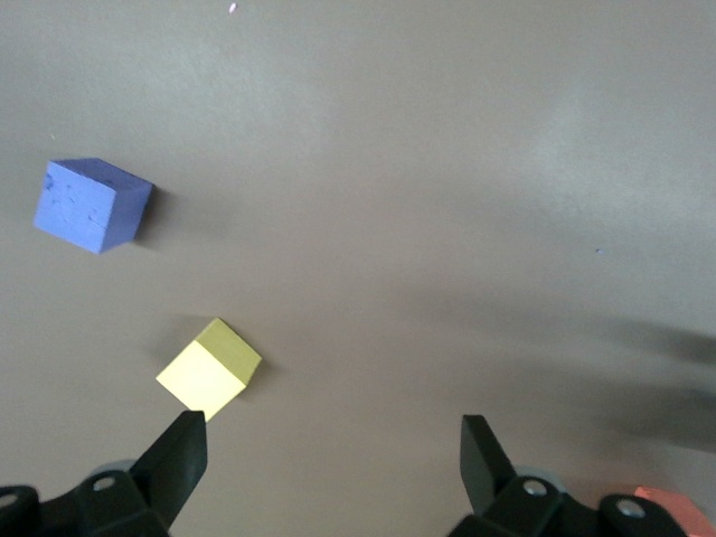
Which way along the image's horizontal axis does the yellow foam cube at 215,368 need to go to meet the purple block at 93,201? Reply with left or right.
=> Left
As seen in the frame, should the purple block at 93,201 be carried up or down to reach the yellow foam cube at 215,368?
=> Down
